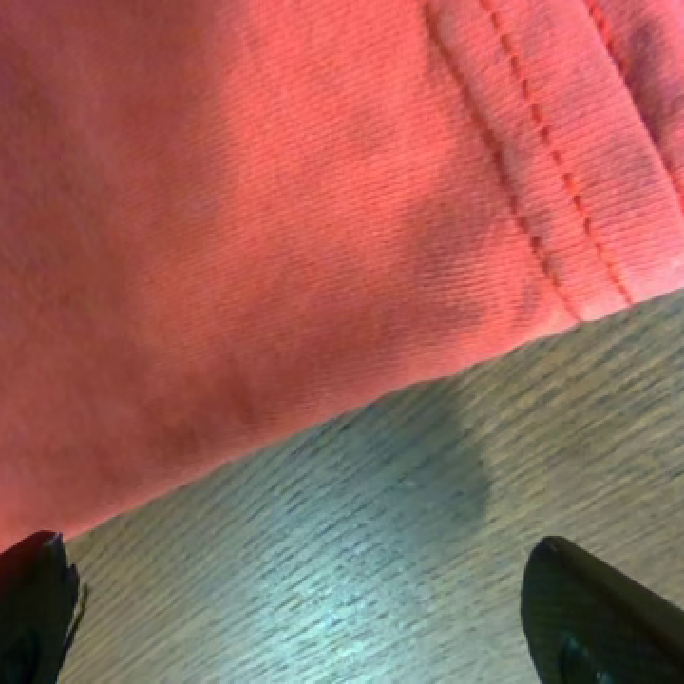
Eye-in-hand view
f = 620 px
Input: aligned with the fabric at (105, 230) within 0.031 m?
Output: no
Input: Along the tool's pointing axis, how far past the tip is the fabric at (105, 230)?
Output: 29 mm
